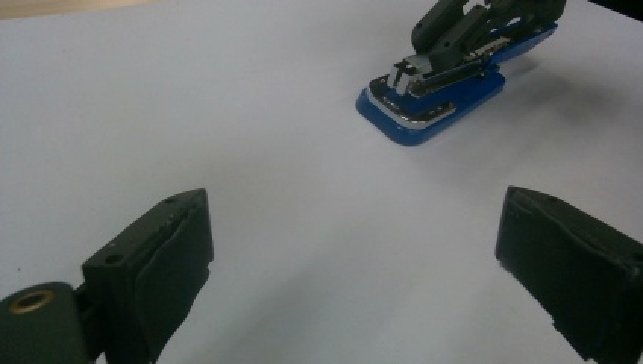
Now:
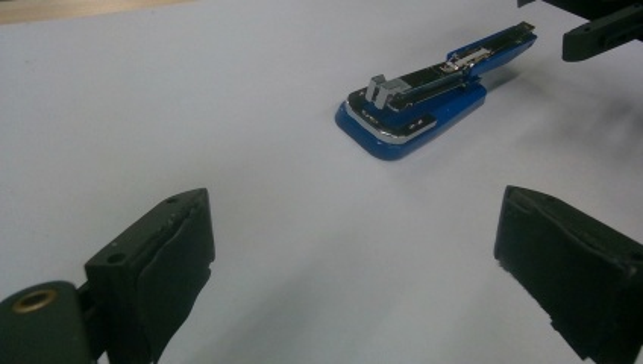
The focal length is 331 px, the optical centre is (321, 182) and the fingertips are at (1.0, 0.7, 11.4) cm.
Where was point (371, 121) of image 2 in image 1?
[392, 107]
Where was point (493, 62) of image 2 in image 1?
[512, 51]
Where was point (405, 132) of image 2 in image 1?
[425, 118]
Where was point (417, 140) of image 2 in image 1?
[437, 126]
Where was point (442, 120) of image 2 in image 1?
[461, 107]
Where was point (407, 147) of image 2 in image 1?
[427, 133]
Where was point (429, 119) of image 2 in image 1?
[449, 105]
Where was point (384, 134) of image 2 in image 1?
[404, 119]
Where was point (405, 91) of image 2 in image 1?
[426, 78]
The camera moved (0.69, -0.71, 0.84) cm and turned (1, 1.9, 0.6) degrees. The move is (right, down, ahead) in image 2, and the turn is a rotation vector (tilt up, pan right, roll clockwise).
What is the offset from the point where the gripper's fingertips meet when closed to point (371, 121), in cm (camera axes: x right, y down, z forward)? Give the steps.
Match in image 1: (392, 107)
Lens distortion: small
Corrected for the turn = (392, 107) rotated by (-1, -1.9, -0.6) degrees = (380, 113)
Disparity in x = 380 - 371 = 9 px, too small to triangulate
Estimated depth: about 21.3 cm
Right of the camera = (x - centre x) * depth / focal length = (371 - 321) * 21.3 / 331 = 3.2 cm
Down from the camera = (y - centre y) * depth / focal length = (121 - 182) * 21.3 / 331 = -3.9 cm
Offset = (right, down, depth) - fingertips = (3.2, -3.9, 21.3) - (1.0, 0.7, 11.4) = (2.2, -4.6, 9.9) cm
Between the fingers? no
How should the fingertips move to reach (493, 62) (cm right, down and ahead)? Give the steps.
Match in image 1: (512, 51)
Lens distortion: small
Corrected for the turn = (512, 51) rotated by (-1, -1.9, -0.6) degrees = (495, 58)
Disparity in y = 58 - 62 = -4 px, too small to triangulate
Estimated depth: about 26.9 cm
Right of the camera = (x - centre x) * depth / focal length = (493 - 321) * 26.9 / 331 = 14.0 cm
Down from the camera = (y - centre y) * depth / focal length = (62 - 182) * 26.9 / 331 = -9.8 cm
Offset = (right, down, depth) - fingertips = (14.0, -9.8, 26.9) - (1.0, 0.7, 11.4) = (13.0, -10.5, 15.5) cm
Between the fingers? no
